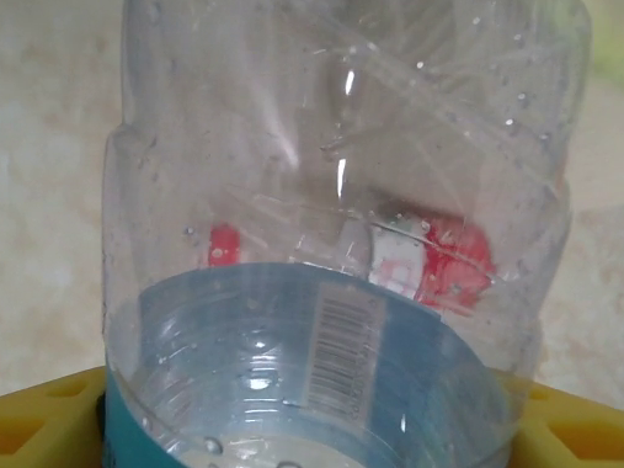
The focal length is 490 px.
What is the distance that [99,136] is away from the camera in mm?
329

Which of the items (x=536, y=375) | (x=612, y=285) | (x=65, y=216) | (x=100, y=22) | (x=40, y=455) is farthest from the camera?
(x=612, y=285)

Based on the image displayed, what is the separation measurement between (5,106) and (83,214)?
0.091 m

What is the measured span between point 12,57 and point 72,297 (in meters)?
0.172

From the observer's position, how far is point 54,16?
332 mm

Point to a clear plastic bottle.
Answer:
(335, 163)

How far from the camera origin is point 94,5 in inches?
13.41

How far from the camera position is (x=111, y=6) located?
0.344m

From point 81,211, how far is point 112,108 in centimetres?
7.6

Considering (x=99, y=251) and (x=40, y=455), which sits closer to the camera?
(x=40, y=455)

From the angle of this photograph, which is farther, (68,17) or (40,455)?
(68,17)

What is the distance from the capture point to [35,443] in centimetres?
6.3

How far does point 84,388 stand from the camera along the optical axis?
0.262 ft

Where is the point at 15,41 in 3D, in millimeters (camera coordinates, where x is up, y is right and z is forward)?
(135, -207, 322)

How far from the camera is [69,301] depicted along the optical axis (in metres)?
0.309

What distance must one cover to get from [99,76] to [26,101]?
5.1cm

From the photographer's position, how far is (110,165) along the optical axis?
325mm

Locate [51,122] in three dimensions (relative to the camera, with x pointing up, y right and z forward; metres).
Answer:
(0.077, -0.179, 0.321)
